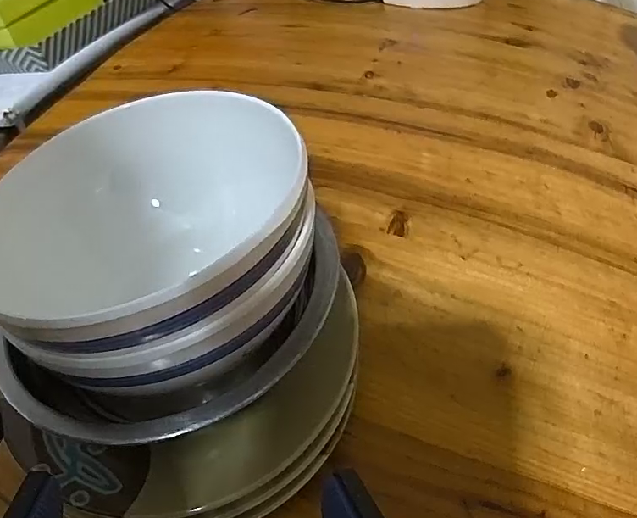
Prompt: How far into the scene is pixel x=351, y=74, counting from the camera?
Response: 0.391 meters.

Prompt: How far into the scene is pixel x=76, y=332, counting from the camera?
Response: 0.112 meters.

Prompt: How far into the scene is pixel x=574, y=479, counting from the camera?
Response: 0.172 meters.

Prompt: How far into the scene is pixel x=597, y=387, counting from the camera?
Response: 0.198 meters.

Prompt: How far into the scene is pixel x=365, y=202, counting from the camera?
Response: 0.285 meters.

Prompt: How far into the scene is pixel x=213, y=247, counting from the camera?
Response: 0.178 meters.

